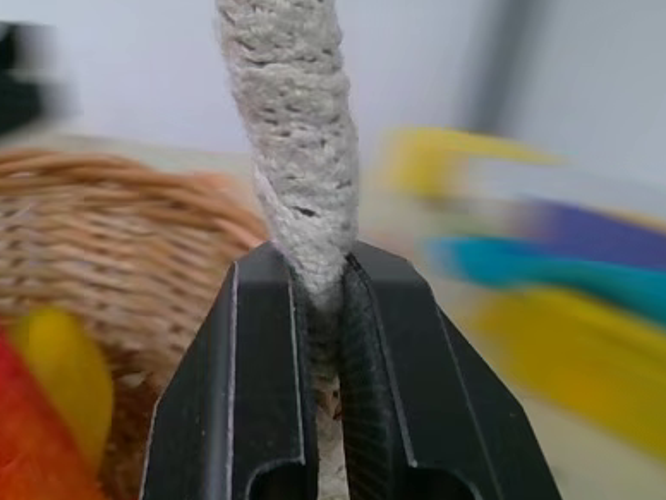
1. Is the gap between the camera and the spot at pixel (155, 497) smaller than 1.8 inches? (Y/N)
N.
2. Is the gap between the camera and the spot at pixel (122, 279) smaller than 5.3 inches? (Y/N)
N.
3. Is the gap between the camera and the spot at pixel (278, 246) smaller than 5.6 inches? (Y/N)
Y.
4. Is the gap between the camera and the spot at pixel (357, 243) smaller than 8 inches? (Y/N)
Y.
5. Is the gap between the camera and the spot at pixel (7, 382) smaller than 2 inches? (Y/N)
N.
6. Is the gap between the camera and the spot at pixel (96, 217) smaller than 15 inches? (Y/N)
Y.
